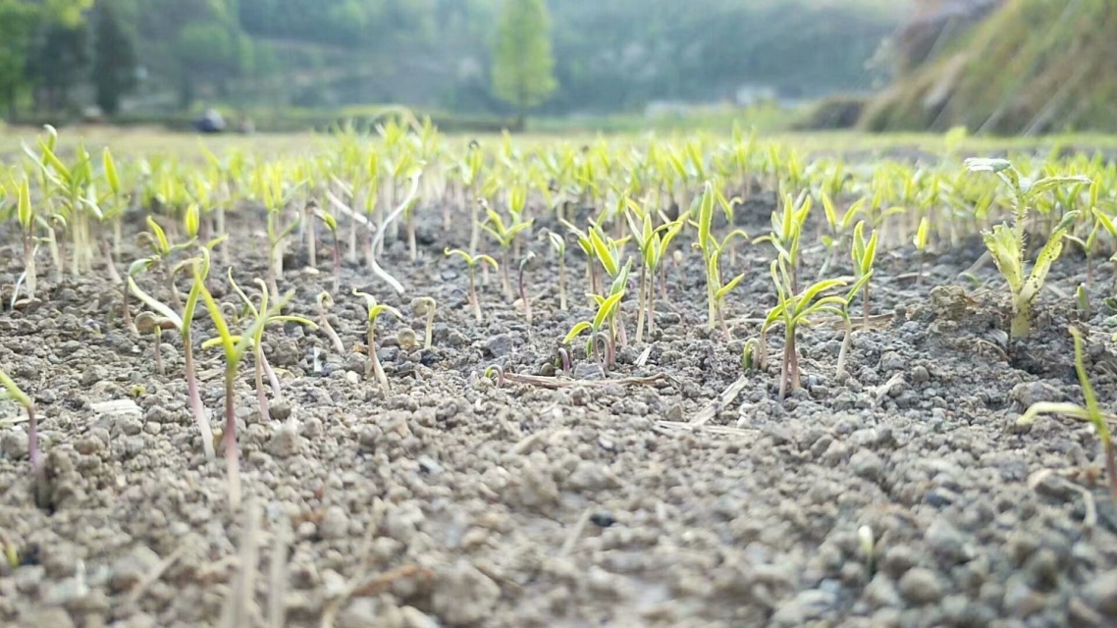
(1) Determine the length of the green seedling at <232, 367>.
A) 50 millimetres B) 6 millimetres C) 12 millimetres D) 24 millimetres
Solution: A
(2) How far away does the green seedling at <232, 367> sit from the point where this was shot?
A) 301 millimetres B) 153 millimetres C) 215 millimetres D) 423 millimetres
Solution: C
